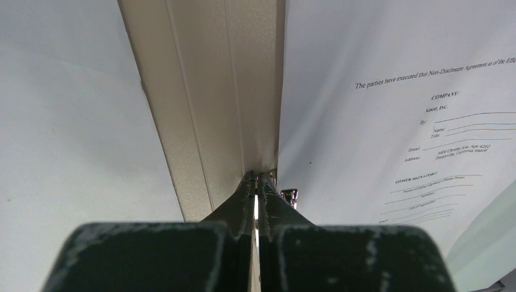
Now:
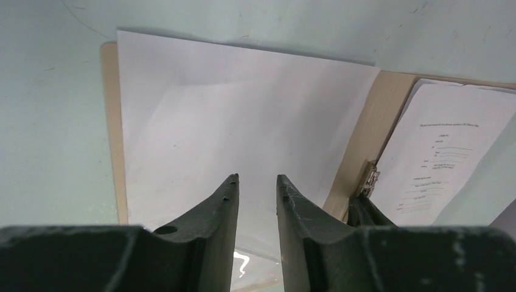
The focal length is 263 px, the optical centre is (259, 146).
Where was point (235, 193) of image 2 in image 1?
on the gripper
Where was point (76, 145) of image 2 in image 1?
out of view
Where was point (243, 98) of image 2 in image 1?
out of view
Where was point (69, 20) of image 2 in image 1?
out of view
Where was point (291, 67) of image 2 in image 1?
out of view
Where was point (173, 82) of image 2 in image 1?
out of view
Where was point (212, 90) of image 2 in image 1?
out of view
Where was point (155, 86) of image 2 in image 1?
out of view
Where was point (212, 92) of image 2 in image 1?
out of view
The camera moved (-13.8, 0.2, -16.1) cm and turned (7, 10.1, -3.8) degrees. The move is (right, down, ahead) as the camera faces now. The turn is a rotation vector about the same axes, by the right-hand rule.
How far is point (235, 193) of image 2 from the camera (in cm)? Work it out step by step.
In image 1: it moves with the camera, so can't triangulate
Depth by eye ~ 12.3 cm
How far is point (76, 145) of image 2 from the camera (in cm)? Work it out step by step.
In image 1: out of view, so can't triangulate
Depth by eye ~ 17.2 cm
